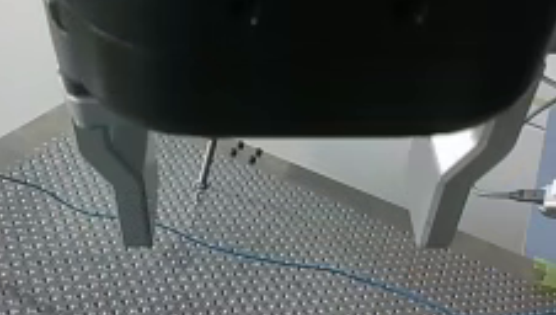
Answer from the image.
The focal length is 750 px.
[INFO] nearer to lens (the surface at (1, 47) / the surface at (11, 207)): surface at (11, 207)
[INFO] estimated depth of the surface at (532, 308) (millimetres): 946
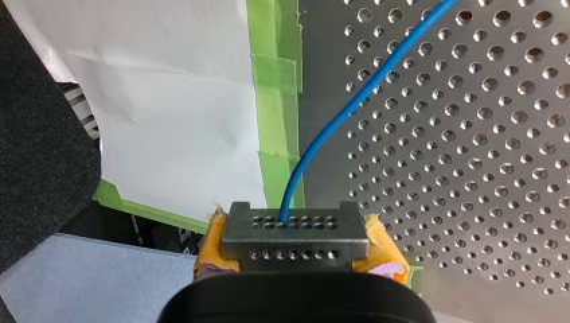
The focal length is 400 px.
[INFO] nearer to lens (the surface at (178, 201) / the surface at (317, 31)): surface at (317, 31)
[INFO] estimated depth of the surface at (523, 233) (millimetres): 303
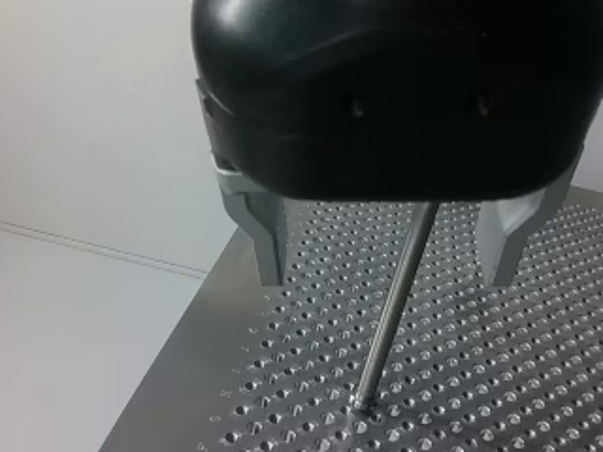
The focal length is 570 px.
[INFO] nearer to lens (the surface at (526, 319) / the surface at (287, 415)): surface at (287, 415)
[INFO] estimated depth of the upright post seen at (392, 311) (millimetres): 314
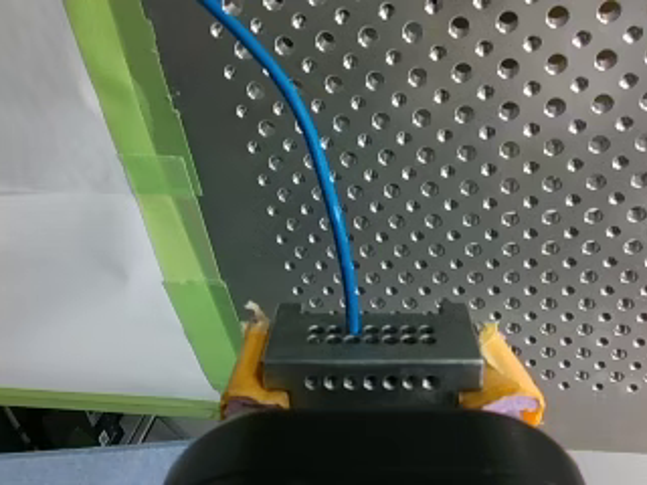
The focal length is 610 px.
[INFO] nearer to lens (the surface at (9, 320) / the surface at (617, 255)): surface at (617, 255)
[INFO] estimated depth of the surface at (259, 302) (millimetres): 396
